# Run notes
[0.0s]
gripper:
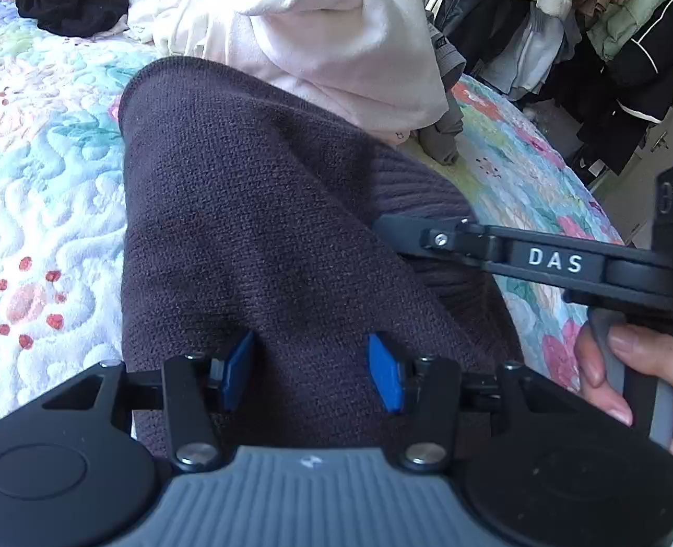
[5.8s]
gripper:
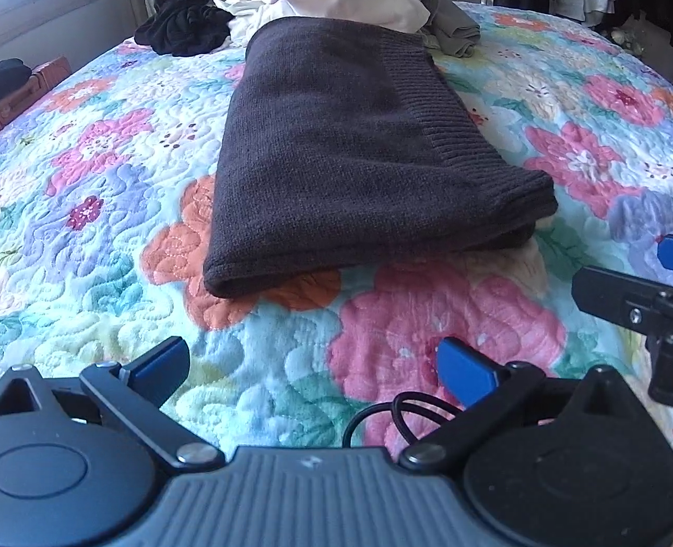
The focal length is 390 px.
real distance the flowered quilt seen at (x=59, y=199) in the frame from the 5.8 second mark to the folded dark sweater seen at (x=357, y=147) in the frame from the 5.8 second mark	34 centimetres
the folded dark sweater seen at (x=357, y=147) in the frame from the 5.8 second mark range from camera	27 centimetres
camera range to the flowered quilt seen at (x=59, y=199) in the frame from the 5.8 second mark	36 centimetres
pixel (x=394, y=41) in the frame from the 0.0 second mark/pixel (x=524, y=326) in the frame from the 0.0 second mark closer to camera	pixel (x=394, y=41) in the frame from the 0.0 second mark
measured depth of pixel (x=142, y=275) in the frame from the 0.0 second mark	14 centimetres
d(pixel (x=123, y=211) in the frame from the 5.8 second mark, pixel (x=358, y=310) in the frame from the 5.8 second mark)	25 centimetres
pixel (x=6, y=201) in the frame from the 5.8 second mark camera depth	36 centimetres
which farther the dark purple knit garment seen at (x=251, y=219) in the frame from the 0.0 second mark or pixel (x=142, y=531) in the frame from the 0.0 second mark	the dark purple knit garment seen at (x=251, y=219) in the frame from the 0.0 second mark
